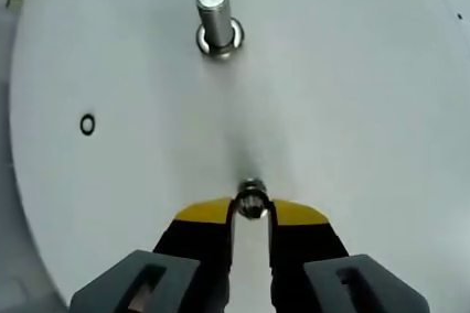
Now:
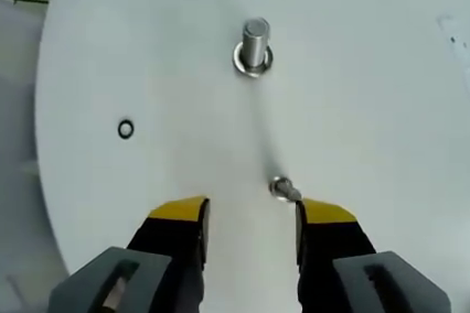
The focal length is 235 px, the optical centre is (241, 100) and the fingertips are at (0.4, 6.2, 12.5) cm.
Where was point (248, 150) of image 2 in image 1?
[216, 145]
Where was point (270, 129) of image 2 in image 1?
[244, 119]
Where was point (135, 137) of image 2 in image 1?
[96, 133]
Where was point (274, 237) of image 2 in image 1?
[245, 242]
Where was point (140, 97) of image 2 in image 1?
[103, 89]
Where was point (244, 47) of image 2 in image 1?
[205, 25]
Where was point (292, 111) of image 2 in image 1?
[271, 98]
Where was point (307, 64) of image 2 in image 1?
[291, 43]
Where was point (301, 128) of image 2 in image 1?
[282, 117]
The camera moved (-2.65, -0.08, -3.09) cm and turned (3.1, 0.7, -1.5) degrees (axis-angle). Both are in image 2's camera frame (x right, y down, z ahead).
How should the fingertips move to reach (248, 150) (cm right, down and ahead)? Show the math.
In image 1: (216, 145)
Lens distortion: small
Corrected for the turn = (216, 145) rotated by (-3.1, -0.7, 1.5) degrees = (211, 158)
Disparity in x = 211 − 248 = -37 px
Pixels from centre = 211 − 241 = -30 px
Depth = (focal length × move right − pixels from centre × move ahead) ÷ disparity = (235 × (-2.65) − (-30) × (-3.09)) ÷ (-37) = (-622.75 − 92.7) ÷ (-37) = -715.45 ÷ (-37) = 19.3 cm
Right of the camera = (x − centre x) × depth ÷ focal length = (248 − 241) × 19.3 ÷ 235 = 0.6 cm
Down from the camera = (y − centre y) × depth ÷ focal length = (150 − 100) × 19.3 ÷ 235 = 4.1 cm
Offset = (right, down, depth) − fingertips = (0.6, 4.1, 19.3) − (0.4, 6.2, 12.5) = (0.2, -2.1, 6.8) cm
Would closing now pinch that exact spot? no
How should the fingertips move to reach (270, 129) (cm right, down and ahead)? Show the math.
In image 1: (244, 119)
Lens distortion: small
Corrected for the turn = (244, 119) rotated by (-3.1, -0.7, 1.5) degrees = (240, 132)
Disparity in x = 240 − 270 = -30 px
Pixels from centre = 240 − 241 = -1 px
Depth = (focal length × move right − pixels from centre × move ahead) ÷ disparity = (235 × (-2.65) − (-1) × (-3.09)) ÷ (-30) = (-622.75 − 3.09) ÷ (-30) = -625.84 ÷ (-30) = 20.9 cm
Right of the camera = (x − centre x) × depth ÷ focal length = (270 − 241) × 20.9 ÷ 235 = 2.6 cm
Down from the camera = (y − centre y) × depth ÷ focal length = (129 − 100) × 20.9 ÷ 235 = 2.6 cm
Offset = (right, down, depth) − fingertips = (2.6, 2.6, 20.9) − (0.4, 6.2, 12.5) = (2.2, -3.6, 8.4) cm
Would closing now pinch that exact spot? no
